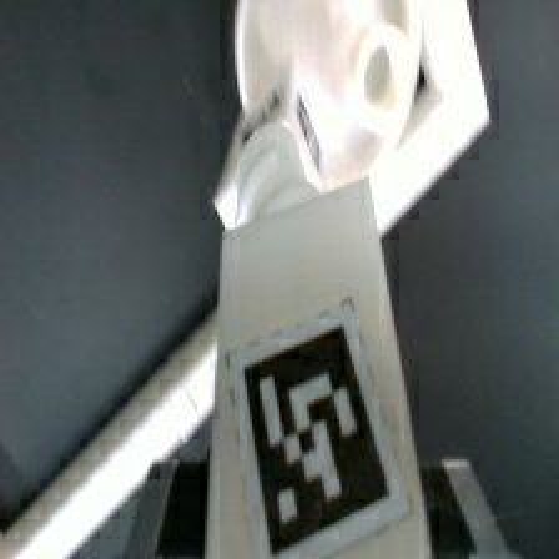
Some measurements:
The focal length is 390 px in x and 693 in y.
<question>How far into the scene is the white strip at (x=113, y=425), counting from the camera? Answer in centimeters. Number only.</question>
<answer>28</answer>
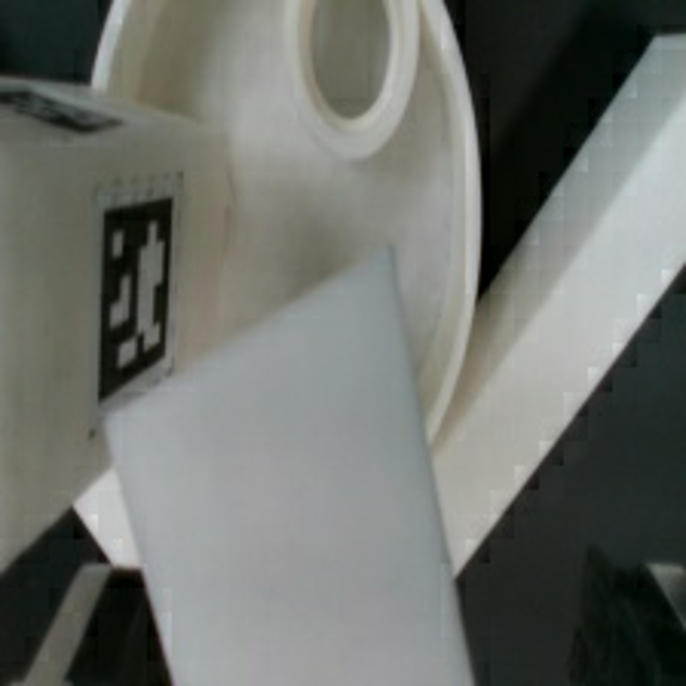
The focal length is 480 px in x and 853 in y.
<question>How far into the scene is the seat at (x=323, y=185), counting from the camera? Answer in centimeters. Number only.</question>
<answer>14</answer>
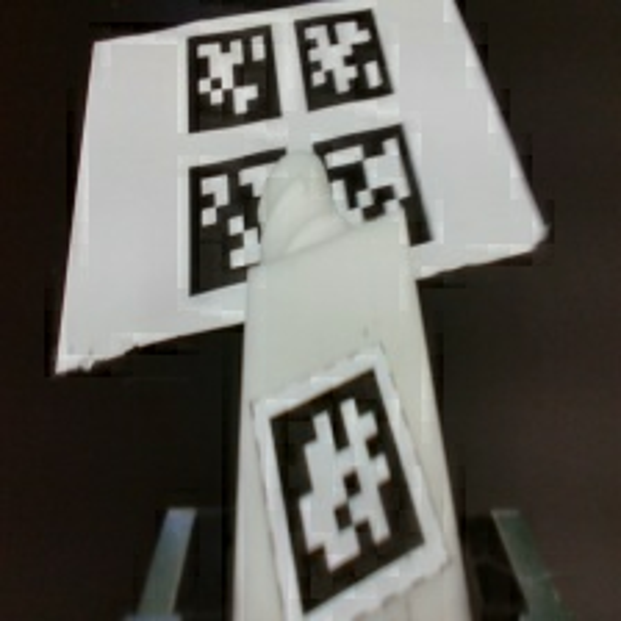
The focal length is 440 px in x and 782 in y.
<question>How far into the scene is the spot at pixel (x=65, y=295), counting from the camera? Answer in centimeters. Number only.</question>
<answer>19</answer>
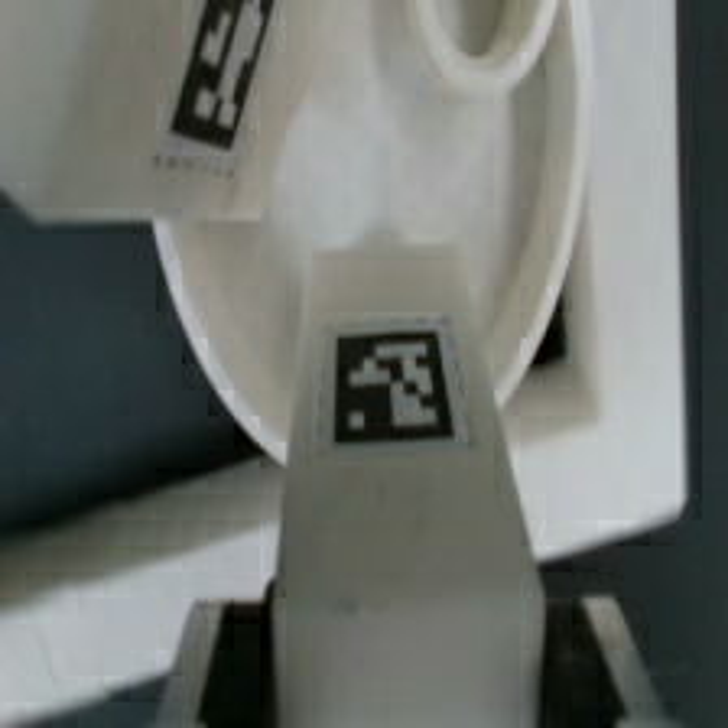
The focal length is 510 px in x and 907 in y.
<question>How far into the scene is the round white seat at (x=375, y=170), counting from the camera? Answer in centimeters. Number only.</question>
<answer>14</answer>
